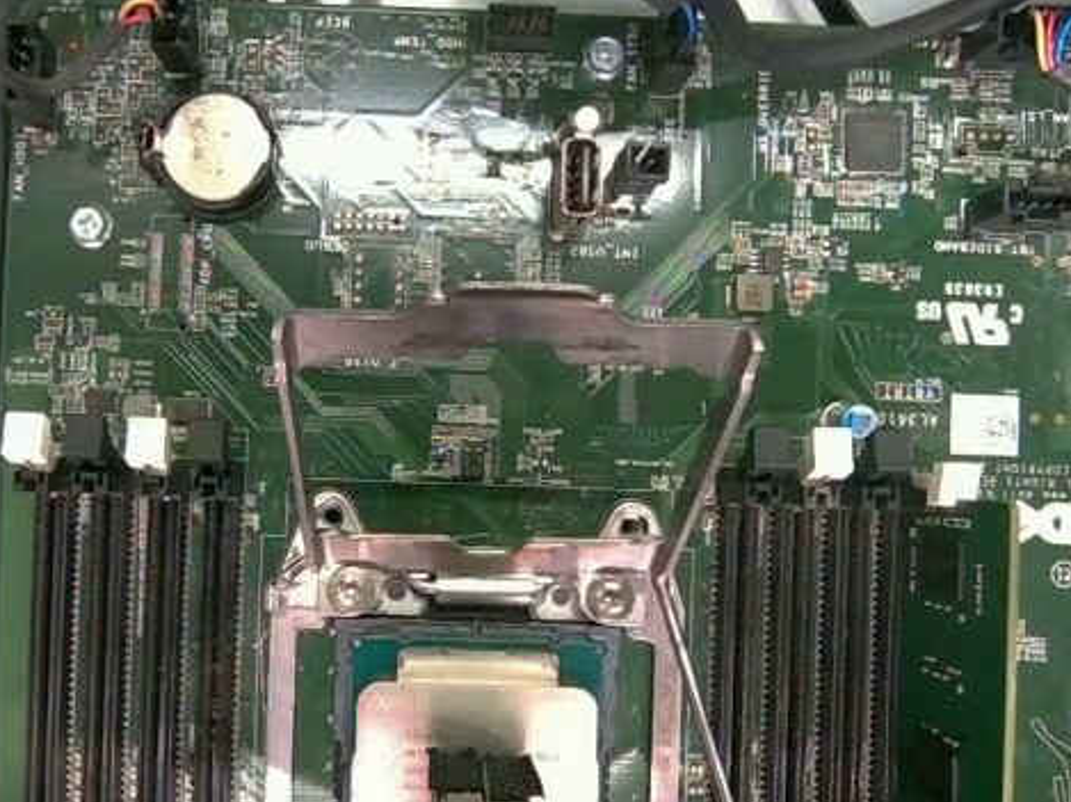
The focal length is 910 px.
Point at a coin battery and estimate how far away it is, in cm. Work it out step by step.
Pixel: (215, 145)
Edge pixels: (168, 105), (264, 200)
Span in pixels = sqrt((264 - 168)**2 + (200 - 105)**2) = 135 px
True span ~ 2.4 cm
Distance from the camera = focal length * true span / span in pixels = 910 * 2.4 / 135 = 16.2 cm
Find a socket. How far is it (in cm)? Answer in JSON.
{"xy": [307, 736], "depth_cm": 16.7}
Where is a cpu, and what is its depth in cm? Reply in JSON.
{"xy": [489, 707], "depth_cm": 16.1}
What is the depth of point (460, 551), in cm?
16.7
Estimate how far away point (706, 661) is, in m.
0.169
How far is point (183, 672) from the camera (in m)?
0.167
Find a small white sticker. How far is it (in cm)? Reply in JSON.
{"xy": [985, 426], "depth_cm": 17.1}
